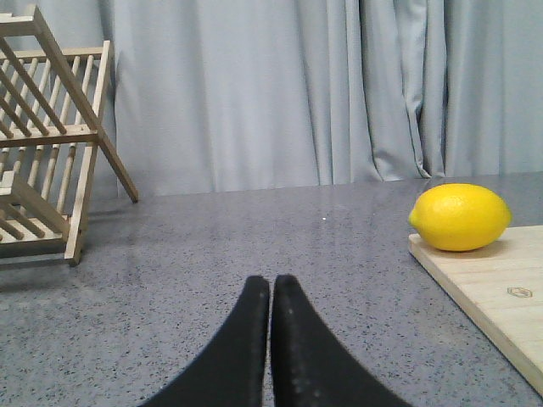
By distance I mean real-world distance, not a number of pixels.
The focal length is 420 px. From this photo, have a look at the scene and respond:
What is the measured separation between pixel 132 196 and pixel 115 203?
0.117 ft

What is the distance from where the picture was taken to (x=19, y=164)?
58.4 centimetres

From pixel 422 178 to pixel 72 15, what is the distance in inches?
26.29

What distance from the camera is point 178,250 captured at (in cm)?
50.3

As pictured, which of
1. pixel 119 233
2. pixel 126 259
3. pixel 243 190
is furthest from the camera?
pixel 243 190

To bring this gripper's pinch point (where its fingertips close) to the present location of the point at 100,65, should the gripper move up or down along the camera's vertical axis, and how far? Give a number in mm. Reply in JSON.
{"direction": "up", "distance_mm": 220}

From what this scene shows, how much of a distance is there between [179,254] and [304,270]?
15.4cm

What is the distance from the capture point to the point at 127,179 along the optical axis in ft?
2.260

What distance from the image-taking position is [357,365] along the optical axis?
7.4 cm

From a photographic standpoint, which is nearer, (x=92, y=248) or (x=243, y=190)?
(x=92, y=248)

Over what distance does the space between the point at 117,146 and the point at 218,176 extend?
186mm

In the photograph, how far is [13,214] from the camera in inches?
16.16

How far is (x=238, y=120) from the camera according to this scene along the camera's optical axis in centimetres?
76.8

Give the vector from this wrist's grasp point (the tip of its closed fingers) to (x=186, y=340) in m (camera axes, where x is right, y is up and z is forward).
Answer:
(-0.064, -0.083, 0.199)

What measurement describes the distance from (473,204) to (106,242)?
0.437 meters

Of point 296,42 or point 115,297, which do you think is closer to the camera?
point 115,297

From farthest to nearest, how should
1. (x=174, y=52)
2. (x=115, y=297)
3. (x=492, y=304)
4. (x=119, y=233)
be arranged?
(x=174, y=52)
(x=119, y=233)
(x=115, y=297)
(x=492, y=304)

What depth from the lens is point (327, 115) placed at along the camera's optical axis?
75.8 centimetres

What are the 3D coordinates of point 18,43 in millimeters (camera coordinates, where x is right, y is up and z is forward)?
(-424, 239, 705)

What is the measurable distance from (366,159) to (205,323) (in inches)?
20.24

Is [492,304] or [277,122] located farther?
[277,122]

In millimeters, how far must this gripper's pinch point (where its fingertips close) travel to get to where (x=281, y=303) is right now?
22

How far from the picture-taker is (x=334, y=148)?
763 mm

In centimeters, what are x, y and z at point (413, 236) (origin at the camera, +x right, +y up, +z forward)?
(15.2, -5.3, 44.9)

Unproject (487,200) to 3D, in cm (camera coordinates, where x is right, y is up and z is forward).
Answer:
(19.4, -1.3, 37.9)

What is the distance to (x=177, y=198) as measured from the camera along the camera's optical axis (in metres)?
0.751

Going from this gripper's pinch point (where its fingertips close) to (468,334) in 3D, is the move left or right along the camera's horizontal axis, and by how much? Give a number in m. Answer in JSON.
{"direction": "right", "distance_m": 0.141}
